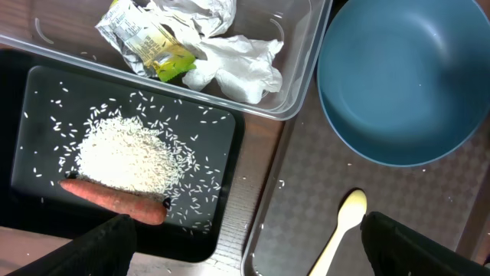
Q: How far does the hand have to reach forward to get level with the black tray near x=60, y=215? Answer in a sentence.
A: The axial distance from the jaws to the black tray near x=60, y=215 is 6.3 inches.
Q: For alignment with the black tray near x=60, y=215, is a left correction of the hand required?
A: Yes
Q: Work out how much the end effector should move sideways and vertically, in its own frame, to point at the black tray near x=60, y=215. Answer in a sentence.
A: Aligning the claw with the black tray near x=60, y=215 in gripper coordinates takes 9.1 inches to the left and 5.8 inches down.
